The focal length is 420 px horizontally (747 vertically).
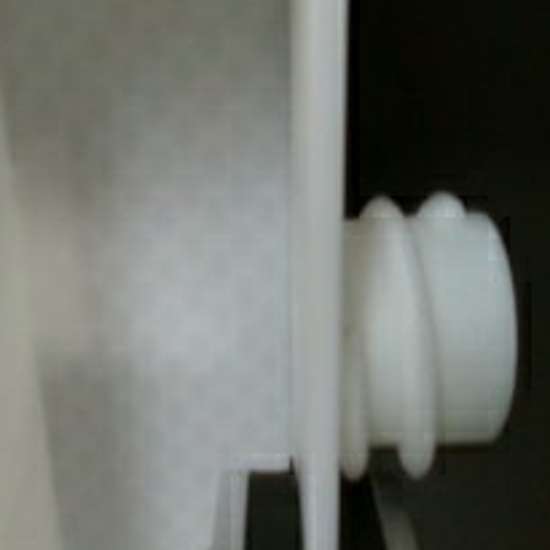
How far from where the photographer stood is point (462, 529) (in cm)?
13.6

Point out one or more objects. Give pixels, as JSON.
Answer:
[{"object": "thin wall", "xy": [317, 224]}, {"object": "ribbed white knob", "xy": [430, 331]}]

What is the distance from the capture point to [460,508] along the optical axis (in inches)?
5.29

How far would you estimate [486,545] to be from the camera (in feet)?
0.45

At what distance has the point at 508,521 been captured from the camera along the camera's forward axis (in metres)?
0.14
